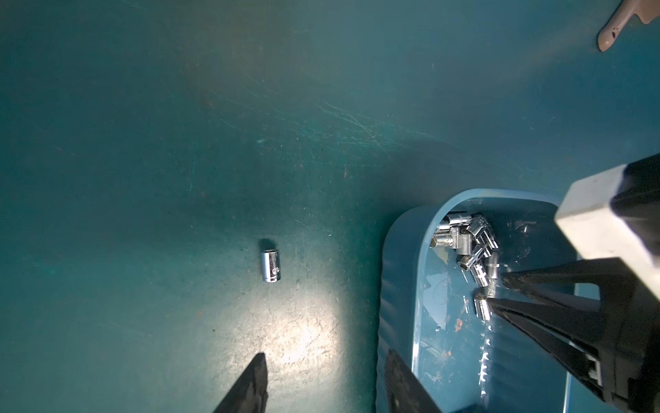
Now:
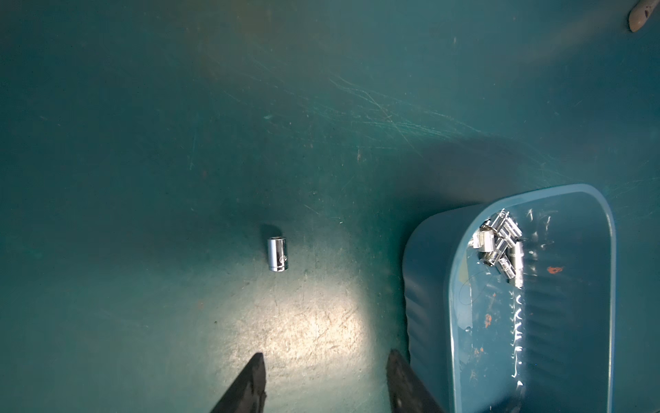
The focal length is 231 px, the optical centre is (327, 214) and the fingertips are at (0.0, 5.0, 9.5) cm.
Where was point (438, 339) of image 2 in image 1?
[404, 335]
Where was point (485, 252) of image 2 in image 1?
[463, 255]
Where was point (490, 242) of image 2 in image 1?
[467, 246]
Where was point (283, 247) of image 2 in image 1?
[276, 260]
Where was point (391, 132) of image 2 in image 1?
[375, 151]
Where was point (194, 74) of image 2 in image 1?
[193, 105]
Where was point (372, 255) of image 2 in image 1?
[360, 264]
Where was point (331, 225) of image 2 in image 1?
[321, 237]
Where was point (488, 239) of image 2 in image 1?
[466, 242]
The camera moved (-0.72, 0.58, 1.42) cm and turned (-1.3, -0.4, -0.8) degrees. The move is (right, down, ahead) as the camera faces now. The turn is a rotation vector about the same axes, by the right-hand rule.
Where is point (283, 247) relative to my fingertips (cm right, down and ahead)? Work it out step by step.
Same point in image 1: (276, 260)
Lens distortion: small
With the camera's turn undone = (276, 260) rotated by (1.3, 0.4, 0.8) degrees = (277, 254)
Shift in y = 254 - 247 = 7 px, too small to triangulate
Depth ~ 15.5 cm
Right of the camera = (x - centre x) * depth / focal length = (283 - 327) * 15.5 / 231 = -3.0 cm
Down from the camera = (y - centre y) * depth / focal length = (247 - 214) * 15.5 / 231 = 2.2 cm
From the fingertips = (right, down, depth) - fingertips = (-3.0, 2.2, 15.5) - (0.0, 5.0, 9.5) = (-3.0, -2.8, 6.0) cm
Would closing now pinch that exact spot? no
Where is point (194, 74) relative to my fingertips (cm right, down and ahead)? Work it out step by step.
Same point in image 1: (193, 105)
Lens distortion: small
With the camera's turn undone = (193, 105) rotated by (1.3, 0.4, 0.8) degrees = (195, 97)
Shift in y = 97 - 74 = 23 px
Pixels from centre = 97 - 214 = -117 px
Depth = (focal length * move down - pixels from centre * move ahead) / shift = (231 * 0.58 - (-117) * 1.42) / 23 = (133.98 - (-166.14)) / 23 = 300.12 / 23 = 13.0 cm
Right of the camera ~ -7.5 cm
Down from the camera ~ -7.4 cm
From the fingertips = (right, down, depth) - fingertips = (-7.5, -7.4, 13.0) - (0.0, 5.0, 9.5) = (-7.5, -12.4, 3.5) cm
Would closing now pinch that exact spot? no
